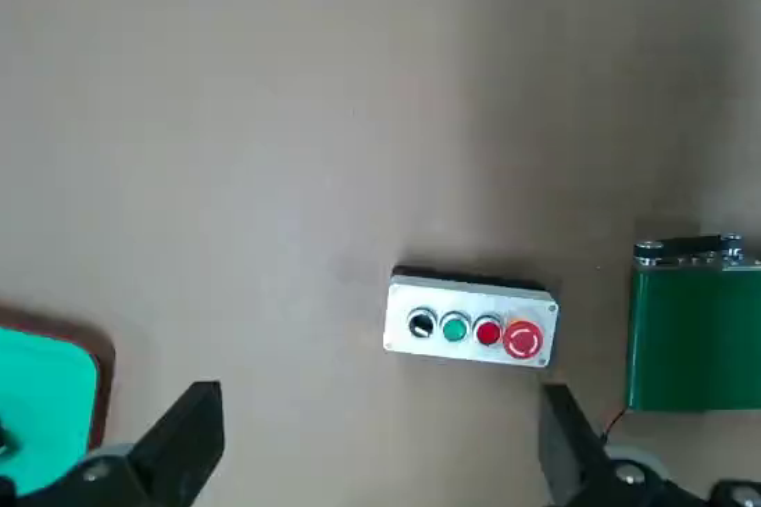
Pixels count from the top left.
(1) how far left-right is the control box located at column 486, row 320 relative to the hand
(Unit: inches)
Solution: 2.9 in to the right
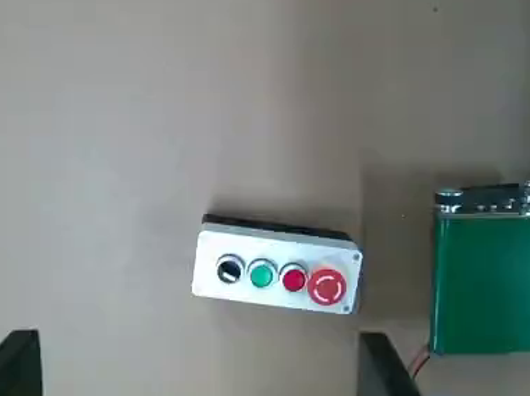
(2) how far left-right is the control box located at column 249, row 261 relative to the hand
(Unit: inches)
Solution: 0.8 in to the right
